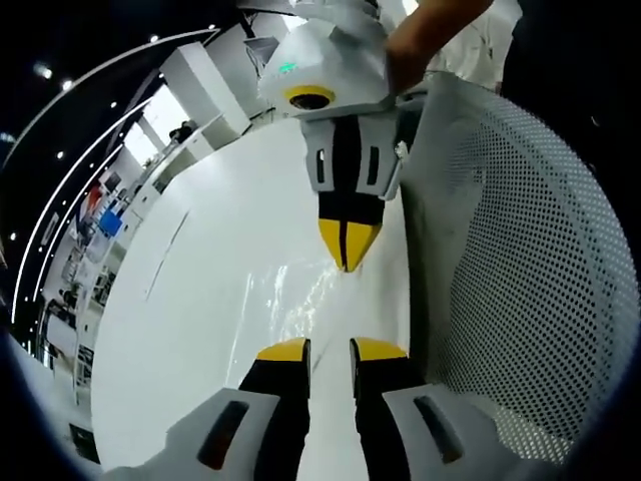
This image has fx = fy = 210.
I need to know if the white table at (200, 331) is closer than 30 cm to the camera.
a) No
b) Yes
b)
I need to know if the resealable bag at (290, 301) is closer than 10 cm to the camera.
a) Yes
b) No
b)
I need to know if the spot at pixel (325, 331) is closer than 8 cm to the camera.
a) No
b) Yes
a)
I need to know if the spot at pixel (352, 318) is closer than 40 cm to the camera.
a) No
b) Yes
b)
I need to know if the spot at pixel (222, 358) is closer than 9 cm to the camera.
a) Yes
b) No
b)
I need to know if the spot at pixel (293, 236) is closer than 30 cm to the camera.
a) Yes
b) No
a)
